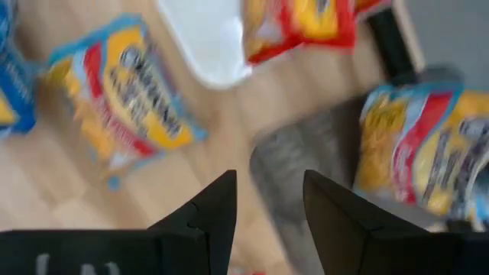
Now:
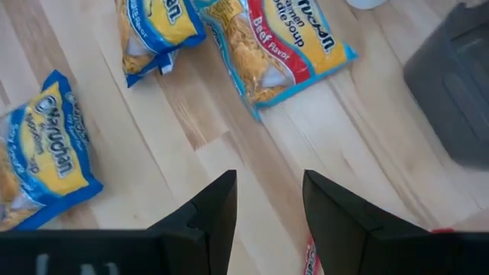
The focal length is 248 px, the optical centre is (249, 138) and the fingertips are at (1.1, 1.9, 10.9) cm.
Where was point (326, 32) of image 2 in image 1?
[173, 116]
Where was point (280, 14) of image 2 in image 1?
[123, 102]
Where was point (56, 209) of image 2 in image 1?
out of view
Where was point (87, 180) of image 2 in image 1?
out of view
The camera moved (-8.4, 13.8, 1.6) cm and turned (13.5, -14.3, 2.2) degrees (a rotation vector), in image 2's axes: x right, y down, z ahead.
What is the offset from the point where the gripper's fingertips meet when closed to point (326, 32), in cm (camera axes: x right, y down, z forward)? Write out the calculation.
Same point in image 1: (173, 116)
Lens distortion: small
With the camera's turn undone = (173, 116) rotated by (-13.5, 14.3, -2.2) degrees = (237, 176)
Disparity in y = 176 - 32 = 144 px
Pixels from centre = 176 - 138 = 38 px
Depth = (focal length * move down - pixels from centre * move ahead) / disparity = (248 * 13.8 - 38 * 1.6) / 144 = (3422.4 - 60.8) / 144 = 3361.6 / 144 = 23.3 cm
Right of the camera: about 7.3 cm
Down from the camera: about -10.1 cm
Offset = (right, down, depth) - fingertips = (7.3, -10.1, 23.3) - (1.1, 1.9, 10.9) = (6.2, -12.0, 12.4) cm
Would the fingertips close on that exact spot? no
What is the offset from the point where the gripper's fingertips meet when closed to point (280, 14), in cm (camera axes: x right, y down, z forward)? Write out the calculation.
Same point in image 1: (123, 102)
Lens distortion: small
With the camera's turn undone = (123, 102) rotated by (-13.5, 14.3, -2.2) degrees = (194, 165)
Disparity in y = 165 - 14 = 151 px
Pixels from centre = 165 - 138 = 27 px
Depth = (focal length * move down - pixels from centre * move ahead) / disparity = (248 * 13.8 - 27 * 1.6) / 151 = (3422.4 - 43.2) / 151 = 3379.2 / 151 = 22.4 cm
Right of the camera: about 2.8 cm
Down from the camera: about -11.4 cm
Offset = (right, down, depth) - fingertips = (2.8, -11.4, 22.4) - (1.1, 1.9, 10.9) = (1.7, -13.3, 11.5) cm
Would the fingertips close on that exact spot? no
